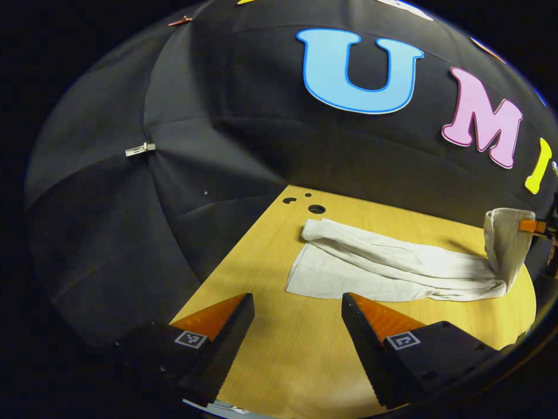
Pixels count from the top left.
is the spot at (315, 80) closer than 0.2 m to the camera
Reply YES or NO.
NO
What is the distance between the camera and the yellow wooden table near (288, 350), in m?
0.207 m
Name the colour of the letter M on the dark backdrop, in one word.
Pink
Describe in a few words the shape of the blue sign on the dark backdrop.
Like a letter U
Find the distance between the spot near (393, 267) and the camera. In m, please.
0.332 m
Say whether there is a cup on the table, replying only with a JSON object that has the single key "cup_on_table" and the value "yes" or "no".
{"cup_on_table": "no"}
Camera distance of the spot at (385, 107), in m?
0.347 m
